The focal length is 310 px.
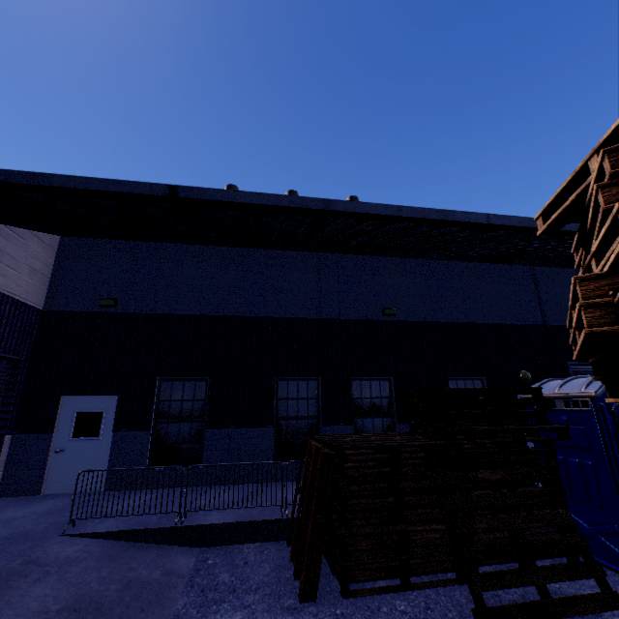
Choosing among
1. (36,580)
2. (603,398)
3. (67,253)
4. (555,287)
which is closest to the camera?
(36,580)

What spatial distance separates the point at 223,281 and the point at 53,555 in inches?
295

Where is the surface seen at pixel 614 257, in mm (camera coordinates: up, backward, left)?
(389, -2324, -2292)

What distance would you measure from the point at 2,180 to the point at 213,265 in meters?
6.60

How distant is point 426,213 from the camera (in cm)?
502

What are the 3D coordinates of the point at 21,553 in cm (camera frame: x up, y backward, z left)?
(-384, -486, 452)

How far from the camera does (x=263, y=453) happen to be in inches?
362

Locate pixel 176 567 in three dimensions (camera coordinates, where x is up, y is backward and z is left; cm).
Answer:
(-423, -508, 218)

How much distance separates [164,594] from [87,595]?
0.97 metres

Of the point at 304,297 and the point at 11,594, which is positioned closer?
the point at 11,594

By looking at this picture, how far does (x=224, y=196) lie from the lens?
14.8 ft

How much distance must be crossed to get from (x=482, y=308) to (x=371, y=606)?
34.4 feet

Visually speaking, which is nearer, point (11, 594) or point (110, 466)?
point (11, 594)

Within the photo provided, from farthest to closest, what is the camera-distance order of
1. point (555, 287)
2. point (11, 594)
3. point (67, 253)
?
point (555, 287) → point (67, 253) → point (11, 594)

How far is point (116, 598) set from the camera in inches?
163

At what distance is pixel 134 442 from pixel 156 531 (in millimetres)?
3616

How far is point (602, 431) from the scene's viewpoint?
16.6 ft

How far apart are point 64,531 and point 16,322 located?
576cm

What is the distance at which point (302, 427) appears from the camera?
31.9 ft

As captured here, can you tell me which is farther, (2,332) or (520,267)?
(520,267)

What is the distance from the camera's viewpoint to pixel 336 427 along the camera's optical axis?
9742 mm

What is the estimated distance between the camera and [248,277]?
35.1 ft

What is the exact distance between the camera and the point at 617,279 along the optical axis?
2.06m
